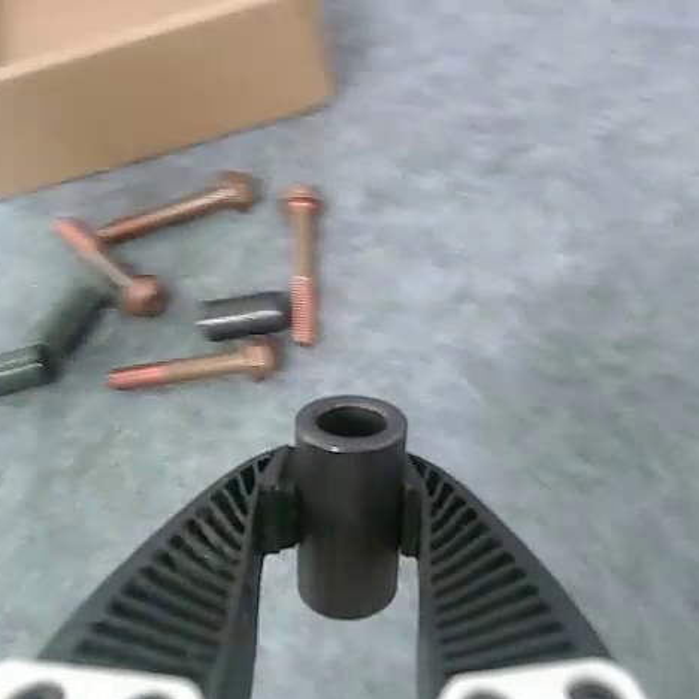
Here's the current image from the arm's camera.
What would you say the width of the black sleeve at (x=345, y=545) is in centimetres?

1.9

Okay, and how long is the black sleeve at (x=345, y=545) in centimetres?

4.3

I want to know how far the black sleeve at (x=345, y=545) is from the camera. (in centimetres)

12.3

